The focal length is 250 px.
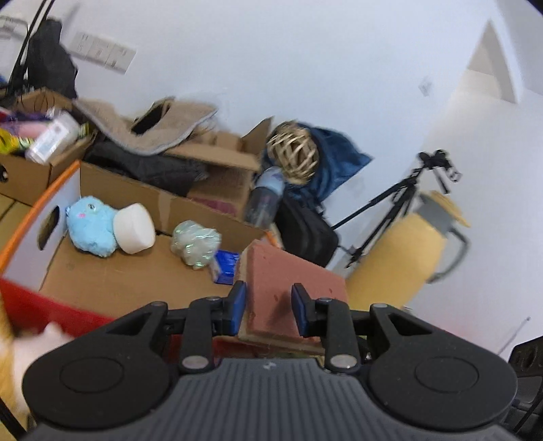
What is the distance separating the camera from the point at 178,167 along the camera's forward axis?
0.387 m

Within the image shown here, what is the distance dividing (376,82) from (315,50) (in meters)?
0.329

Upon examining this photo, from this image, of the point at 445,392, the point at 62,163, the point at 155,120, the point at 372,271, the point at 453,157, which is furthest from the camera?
the point at 453,157

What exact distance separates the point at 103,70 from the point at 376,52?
41.59 inches

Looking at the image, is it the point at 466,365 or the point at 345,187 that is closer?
the point at 466,365

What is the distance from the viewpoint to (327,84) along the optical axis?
33.83 inches

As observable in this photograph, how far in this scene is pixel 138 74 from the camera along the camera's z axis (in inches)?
24.93

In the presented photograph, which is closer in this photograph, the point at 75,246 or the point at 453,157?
the point at 75,246

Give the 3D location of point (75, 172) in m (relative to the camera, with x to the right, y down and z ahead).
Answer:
(-0.252, -0.070, 0.250)

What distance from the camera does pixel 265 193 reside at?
1.931ft

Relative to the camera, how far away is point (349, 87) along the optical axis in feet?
2.913

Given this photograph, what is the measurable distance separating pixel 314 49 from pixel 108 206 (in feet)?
2.879

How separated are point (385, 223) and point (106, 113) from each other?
1027mm

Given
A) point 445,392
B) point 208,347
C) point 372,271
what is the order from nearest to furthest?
point 445,392, point 208,347, point 372,271

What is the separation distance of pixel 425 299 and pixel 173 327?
1.587 meters

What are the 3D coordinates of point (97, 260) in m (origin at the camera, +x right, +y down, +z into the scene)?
(-0.204, 0.040, 0.247)

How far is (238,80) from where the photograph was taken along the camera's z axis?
2.487 ft

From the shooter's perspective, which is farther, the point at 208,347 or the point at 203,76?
the point at 203,76

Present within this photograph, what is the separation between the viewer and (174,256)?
1.120ft

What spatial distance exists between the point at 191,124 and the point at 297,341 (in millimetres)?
500

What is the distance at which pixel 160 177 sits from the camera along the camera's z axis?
0.367 meters

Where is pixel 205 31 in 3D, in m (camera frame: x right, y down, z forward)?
(-0.212, -0.639, 0.626)

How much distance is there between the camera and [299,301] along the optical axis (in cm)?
12.4
